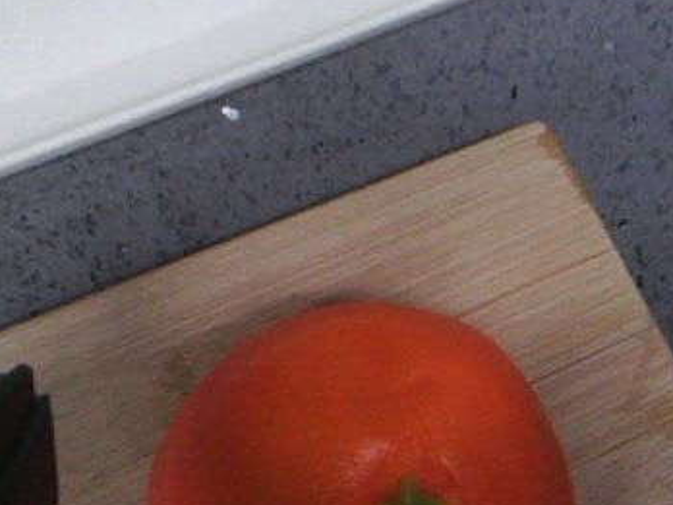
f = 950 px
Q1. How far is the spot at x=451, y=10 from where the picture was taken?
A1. The camera is 23.4 cm from the spot at x=451, y=10.

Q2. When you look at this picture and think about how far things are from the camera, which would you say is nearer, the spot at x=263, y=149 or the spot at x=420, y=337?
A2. Closer: the spot at x=420, y=337

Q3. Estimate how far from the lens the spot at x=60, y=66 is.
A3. Around 22.3 cm.

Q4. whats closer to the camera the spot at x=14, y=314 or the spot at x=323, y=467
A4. That's the spot at x=323, y=467.

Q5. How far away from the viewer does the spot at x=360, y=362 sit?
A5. Close to 15.5 cm.

